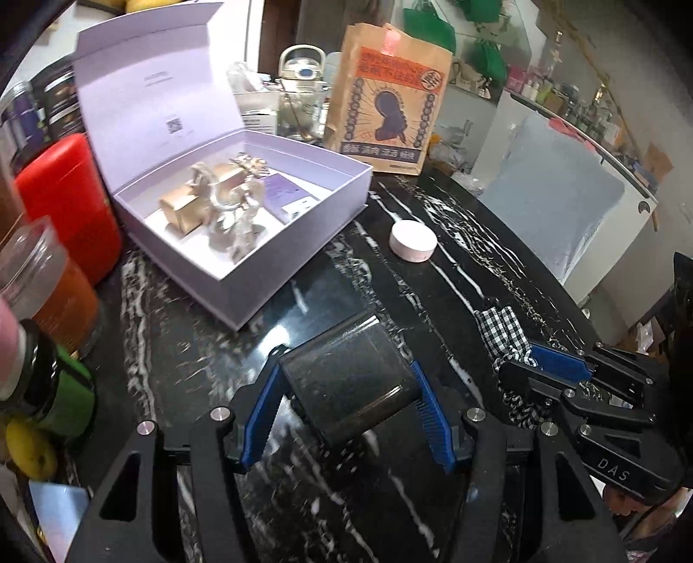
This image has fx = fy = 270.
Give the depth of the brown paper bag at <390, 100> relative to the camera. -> 29.9 cm.
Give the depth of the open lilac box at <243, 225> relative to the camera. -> 21.7 cm.
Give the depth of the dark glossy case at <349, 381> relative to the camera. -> 9.4 cm.
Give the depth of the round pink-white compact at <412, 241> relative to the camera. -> 26.2 cm.
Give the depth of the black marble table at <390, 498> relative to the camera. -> 13.5 cm.
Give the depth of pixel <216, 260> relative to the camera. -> 23.4 cm.
